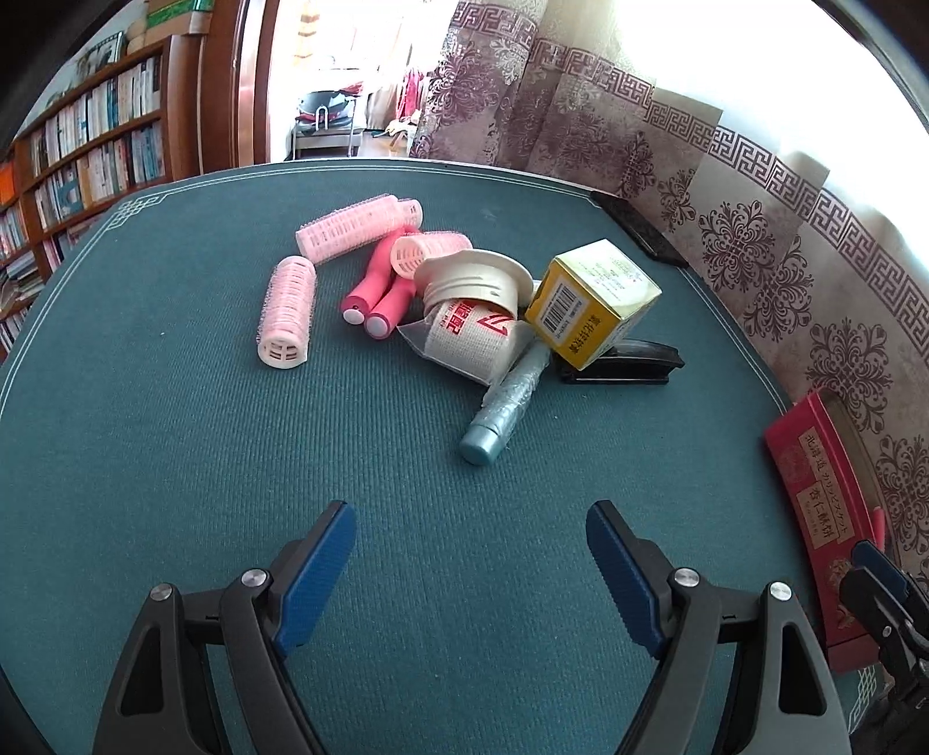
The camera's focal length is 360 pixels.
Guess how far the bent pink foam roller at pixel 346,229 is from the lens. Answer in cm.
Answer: The depth is 20.1 cm.
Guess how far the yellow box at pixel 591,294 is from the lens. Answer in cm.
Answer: The depth is 15.2 cm.
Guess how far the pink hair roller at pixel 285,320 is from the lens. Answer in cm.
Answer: The depth is 15.8 cm.
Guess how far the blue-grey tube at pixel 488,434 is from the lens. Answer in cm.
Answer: The depth is 15.8 cm.
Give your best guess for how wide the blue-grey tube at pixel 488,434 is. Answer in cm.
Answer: About 1.7 cm across.
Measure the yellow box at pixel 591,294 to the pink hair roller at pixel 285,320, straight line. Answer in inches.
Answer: Approximately 5.9 in.
